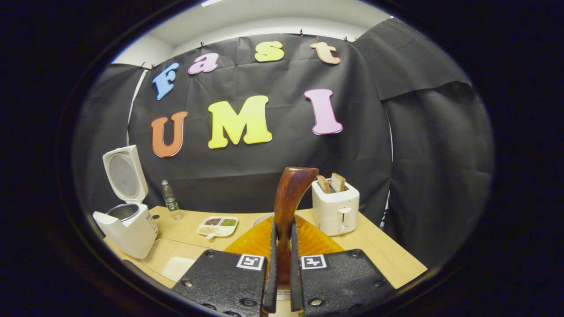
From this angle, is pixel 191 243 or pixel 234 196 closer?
pixel 191 243

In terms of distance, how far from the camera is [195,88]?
2.109ft

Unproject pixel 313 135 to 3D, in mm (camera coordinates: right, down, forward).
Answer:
(156, -145, 678)

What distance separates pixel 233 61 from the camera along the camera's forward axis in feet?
2.187

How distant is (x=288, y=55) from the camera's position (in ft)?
2.225

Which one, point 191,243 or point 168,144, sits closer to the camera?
point 191,243

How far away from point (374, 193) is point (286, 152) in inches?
24.83

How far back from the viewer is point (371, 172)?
711 mm

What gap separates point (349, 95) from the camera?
2.194 ft

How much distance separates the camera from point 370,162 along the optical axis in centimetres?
70.1

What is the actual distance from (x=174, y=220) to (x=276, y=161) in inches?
24.92

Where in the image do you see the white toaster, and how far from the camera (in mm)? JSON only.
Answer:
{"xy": [335, 207], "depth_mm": 353}

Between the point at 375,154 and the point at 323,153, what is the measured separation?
33.9 centimetres

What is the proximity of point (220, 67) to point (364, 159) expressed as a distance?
44.29 inches

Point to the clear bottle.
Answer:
[170,199]

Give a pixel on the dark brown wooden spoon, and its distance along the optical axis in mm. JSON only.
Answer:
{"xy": [288, 198], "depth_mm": 109}

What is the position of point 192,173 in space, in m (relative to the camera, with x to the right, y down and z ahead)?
(-0.513, 0.076, 0.677)

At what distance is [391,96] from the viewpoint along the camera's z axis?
55.1 centimetres

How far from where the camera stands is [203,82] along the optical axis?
25.59 inches
